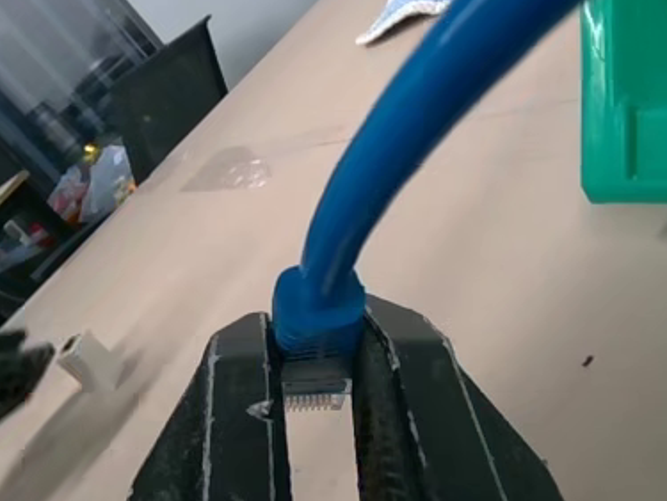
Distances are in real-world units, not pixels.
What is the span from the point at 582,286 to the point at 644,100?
2.13 inches

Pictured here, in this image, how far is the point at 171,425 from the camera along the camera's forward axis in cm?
7.1

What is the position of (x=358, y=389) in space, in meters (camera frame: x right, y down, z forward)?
(0.003, 0.017, 0.086)

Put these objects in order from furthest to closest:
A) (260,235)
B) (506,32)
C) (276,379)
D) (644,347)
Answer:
1. (260,235)
2. (644,347)
3. (276,379)
4. (506,32)

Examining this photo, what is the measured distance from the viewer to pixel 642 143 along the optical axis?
7.74 inches

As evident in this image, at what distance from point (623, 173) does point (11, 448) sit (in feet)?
1.199

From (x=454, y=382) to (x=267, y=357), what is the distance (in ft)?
0.068

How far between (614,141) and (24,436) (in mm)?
360

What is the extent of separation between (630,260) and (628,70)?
0.053 meters

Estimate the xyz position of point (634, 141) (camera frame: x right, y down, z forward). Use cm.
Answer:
(7.9, -2.9, 19.7)

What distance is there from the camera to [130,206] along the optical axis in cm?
66.3

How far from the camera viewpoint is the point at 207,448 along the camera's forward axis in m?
0.066

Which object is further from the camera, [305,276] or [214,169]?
[214,169]

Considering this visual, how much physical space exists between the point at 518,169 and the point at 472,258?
0.045m

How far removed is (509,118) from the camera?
30.9cm

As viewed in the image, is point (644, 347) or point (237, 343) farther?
point (644, 347)

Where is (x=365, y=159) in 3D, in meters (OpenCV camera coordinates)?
(0.003, -0.008, 0.064)

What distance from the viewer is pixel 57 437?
37.2 cm

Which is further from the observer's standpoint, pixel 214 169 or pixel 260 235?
pixel 214 169

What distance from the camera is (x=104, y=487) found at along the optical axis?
0.303 metres

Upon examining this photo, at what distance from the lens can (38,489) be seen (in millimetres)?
340

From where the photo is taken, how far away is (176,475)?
0.211 feet

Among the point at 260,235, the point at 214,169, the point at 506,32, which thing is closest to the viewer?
the point at 506,32
